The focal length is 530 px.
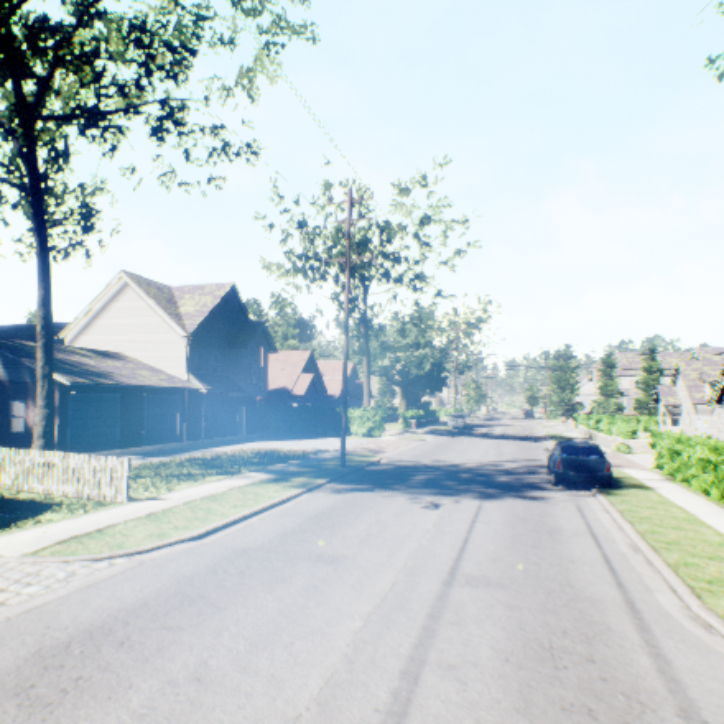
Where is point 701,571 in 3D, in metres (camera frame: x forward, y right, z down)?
(10.12, 6.06, 3.82)

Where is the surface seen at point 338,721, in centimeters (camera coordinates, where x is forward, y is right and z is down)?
(488, -25, 341)

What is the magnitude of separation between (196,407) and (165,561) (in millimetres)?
26020

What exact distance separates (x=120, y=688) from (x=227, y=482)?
12.5 m

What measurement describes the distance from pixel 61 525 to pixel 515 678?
9666 millimetres

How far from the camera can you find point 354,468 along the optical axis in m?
22.4

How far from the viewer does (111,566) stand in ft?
28.5

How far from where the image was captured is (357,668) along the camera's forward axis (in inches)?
232

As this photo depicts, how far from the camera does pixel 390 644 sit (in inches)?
257

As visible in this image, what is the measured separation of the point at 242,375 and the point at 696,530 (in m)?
29.8

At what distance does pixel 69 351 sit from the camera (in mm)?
28484

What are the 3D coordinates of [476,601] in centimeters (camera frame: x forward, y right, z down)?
(820, 171, 369)

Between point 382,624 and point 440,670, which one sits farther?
point 382,624

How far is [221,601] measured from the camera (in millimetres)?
7512

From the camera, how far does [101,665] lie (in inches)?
216

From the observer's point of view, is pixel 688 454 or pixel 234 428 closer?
pixel 688 454

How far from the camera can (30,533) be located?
33.1 ft

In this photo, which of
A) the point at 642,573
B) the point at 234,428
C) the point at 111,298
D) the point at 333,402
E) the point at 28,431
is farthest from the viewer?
the point at 333,402

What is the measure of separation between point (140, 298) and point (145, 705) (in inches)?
1297

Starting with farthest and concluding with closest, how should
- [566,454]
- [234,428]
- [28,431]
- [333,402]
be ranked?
[333,402]
[234,428]
[28,431]
[566,454]

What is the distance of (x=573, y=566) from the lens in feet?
33.9

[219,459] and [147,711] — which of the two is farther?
[219,459]

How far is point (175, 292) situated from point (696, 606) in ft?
121
